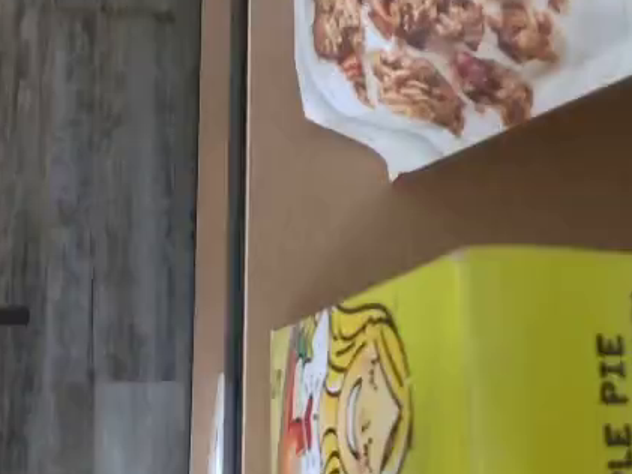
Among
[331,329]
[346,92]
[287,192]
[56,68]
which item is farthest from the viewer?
[56,68]

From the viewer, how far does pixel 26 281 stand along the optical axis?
0.97 metres

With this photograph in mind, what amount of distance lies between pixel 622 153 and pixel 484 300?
0.20 meters

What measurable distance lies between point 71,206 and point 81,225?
0.03m

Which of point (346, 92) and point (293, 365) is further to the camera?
point (346, 92)

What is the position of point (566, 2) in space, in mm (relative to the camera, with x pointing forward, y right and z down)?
(175, 48, -45)

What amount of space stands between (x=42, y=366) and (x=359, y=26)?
0.80 metres

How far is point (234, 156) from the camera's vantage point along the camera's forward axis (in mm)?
314

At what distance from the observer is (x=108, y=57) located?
1033 mm

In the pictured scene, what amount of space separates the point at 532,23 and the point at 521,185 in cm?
11.5

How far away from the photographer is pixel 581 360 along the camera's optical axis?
0.12 m

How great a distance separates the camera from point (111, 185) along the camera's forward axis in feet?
3.30

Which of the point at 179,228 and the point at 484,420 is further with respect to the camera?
the point at 179,228

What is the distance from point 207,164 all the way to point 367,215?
26.94 inches

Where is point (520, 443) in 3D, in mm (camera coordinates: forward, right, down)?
(122, 27, 28)

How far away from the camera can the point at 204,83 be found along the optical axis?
38.24 inches

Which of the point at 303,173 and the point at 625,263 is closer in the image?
the point at 625,263

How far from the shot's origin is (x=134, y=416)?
0.96 metres

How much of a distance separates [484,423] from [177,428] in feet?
2.88

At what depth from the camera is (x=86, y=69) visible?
102.6 cm

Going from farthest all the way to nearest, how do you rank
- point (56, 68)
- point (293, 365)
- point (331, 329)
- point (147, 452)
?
point (56, 68)
point (147, 452)
point (293, 365)
point (331, 329)

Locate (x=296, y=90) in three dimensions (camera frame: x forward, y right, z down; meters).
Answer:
(0.289, -0.006, -0.047)

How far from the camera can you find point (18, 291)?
967 millimetres
